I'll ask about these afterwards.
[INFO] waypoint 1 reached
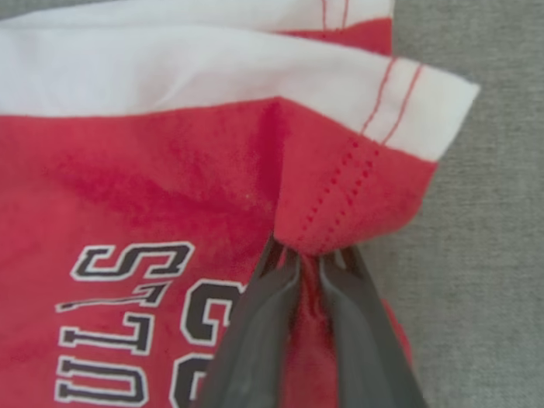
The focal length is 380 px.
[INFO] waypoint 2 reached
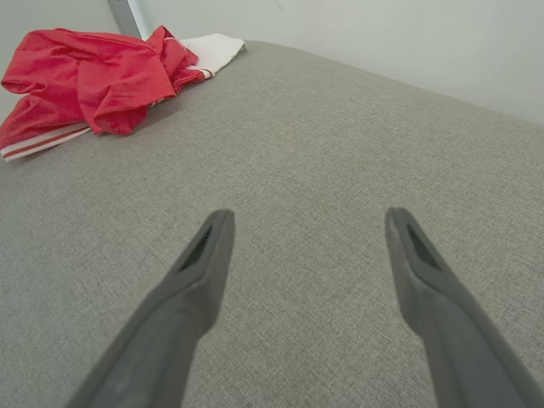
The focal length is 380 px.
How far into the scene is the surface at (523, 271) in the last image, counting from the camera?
192 mm.
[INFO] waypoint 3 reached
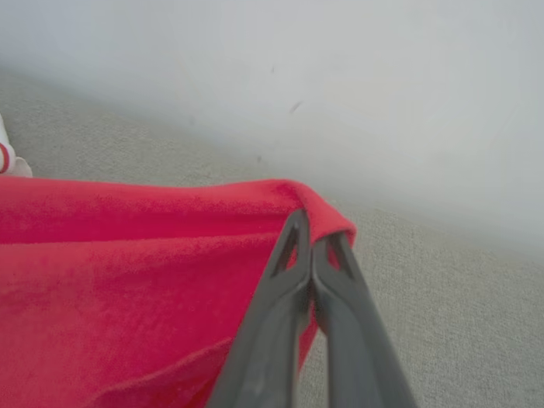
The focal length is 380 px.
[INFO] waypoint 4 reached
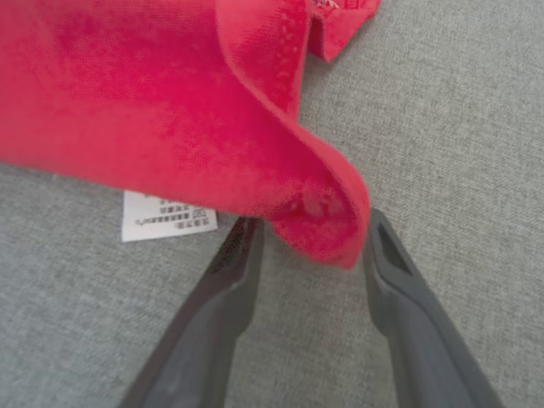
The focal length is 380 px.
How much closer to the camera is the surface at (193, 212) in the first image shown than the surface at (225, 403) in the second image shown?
77 mm.
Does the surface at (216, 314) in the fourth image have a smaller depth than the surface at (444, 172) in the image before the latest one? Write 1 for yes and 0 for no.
1
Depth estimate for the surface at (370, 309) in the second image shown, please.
195 mm.
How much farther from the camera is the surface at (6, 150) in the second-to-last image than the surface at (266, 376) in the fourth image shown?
159 mm.
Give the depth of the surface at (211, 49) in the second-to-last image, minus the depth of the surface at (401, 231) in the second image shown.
296 mm.
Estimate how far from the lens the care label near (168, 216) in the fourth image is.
112 mm.
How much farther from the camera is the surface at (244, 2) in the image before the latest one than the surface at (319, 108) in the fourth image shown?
218 mm.
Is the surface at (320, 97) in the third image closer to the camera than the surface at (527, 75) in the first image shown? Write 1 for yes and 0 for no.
0
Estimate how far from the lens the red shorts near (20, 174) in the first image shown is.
115 mm.
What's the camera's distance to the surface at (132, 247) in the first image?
107 mm.
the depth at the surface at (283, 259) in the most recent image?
107 mm.
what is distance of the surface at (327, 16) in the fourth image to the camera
130 mm.
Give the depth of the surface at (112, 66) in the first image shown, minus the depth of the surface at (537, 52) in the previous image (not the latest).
-189 mm.
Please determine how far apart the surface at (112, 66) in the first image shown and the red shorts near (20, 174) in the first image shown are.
41 mm.
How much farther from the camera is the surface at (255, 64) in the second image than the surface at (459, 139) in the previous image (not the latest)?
75 mm.
